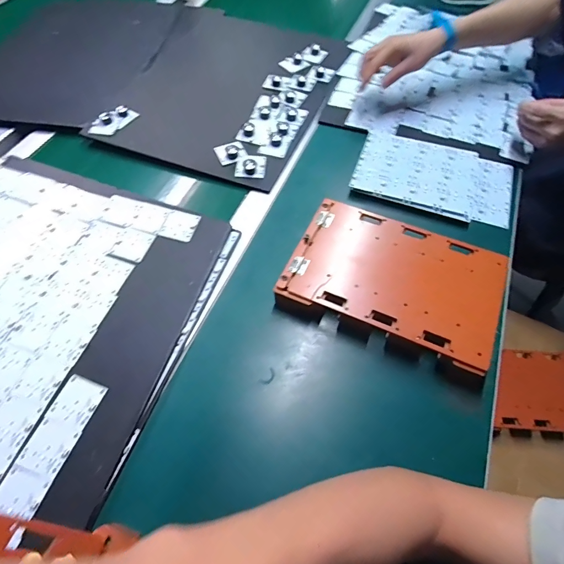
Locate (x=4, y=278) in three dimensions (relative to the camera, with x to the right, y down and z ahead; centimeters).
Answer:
(-34.5, -0.4, 45.2)

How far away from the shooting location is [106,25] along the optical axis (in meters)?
0.844

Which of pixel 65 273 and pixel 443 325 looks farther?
pixel 65 273

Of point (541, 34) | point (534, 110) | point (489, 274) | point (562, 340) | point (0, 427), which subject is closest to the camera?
point (0, 427)

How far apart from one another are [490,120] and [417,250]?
0.339 meters

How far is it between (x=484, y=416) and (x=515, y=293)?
102.9 centimetres

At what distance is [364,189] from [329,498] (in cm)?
42.6

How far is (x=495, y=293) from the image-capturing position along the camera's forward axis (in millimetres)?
423

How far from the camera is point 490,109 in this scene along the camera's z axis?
632 millimetres

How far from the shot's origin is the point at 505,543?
0.243 meters

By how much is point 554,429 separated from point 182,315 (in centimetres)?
69.5

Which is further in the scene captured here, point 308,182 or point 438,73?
point 438,73

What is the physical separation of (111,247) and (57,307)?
0.329 feet

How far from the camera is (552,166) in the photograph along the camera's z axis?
0.560 metres

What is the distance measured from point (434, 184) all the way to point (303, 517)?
0.481 m

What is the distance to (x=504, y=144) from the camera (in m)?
0.593

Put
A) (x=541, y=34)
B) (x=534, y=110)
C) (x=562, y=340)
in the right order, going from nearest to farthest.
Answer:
(x=534, y=110) < (x=541, y=34) < (x=562, y=340)

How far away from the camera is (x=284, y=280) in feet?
1.467

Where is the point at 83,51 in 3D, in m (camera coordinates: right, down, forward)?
(-0.442, -0.512, 0.807)

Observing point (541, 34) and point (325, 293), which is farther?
point (541, 34)

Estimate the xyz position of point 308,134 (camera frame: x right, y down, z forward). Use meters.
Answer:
(0.045, -0.254, 0.626)

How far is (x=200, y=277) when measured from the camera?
0.481 meters

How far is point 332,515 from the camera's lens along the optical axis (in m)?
0.239
